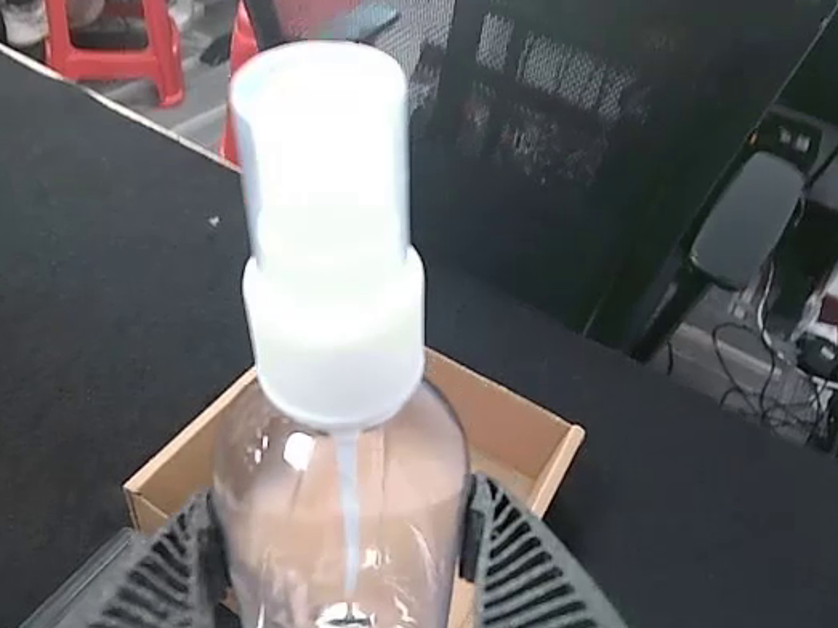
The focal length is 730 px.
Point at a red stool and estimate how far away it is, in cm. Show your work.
Position in the image: (157, 63)
Edges: (47, 53), (178, 53)
Span in pixels = 178 − 47 = 131 px
Real span ≈ 24.9 cm
Depth = focal length × real span / span in pixels = 730 × 24.9 / 131 = 138.8 cm
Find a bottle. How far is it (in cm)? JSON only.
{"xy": [343, 465], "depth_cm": 10.5}
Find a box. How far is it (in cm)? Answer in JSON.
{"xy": [524, 447], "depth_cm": 36.5}
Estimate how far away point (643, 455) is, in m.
0.396
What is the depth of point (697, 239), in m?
0.709
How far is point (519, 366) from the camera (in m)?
0.426
